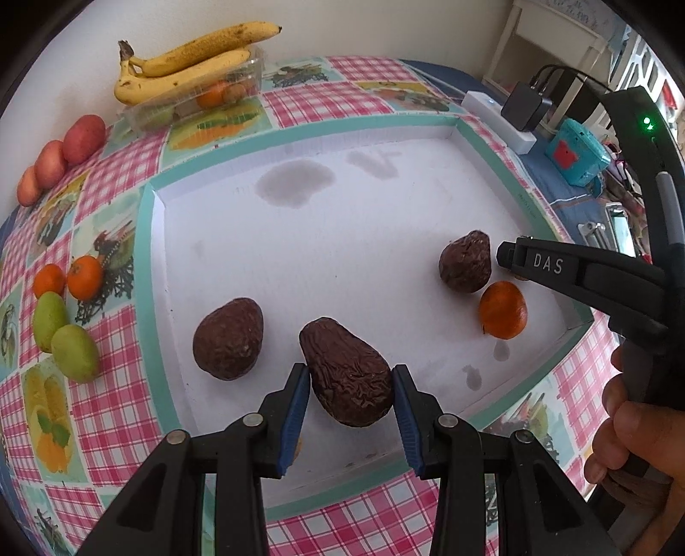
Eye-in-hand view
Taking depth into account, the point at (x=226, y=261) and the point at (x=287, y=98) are 0.224 m apart.
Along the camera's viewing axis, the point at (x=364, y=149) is 0.203 m out.
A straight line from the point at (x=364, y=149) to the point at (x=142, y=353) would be 0.225 m long.
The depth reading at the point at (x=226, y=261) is 0.156 m.
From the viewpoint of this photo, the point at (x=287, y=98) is 0.233 m away.
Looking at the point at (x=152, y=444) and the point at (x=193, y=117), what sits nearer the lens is the point at (x=152, y=444).
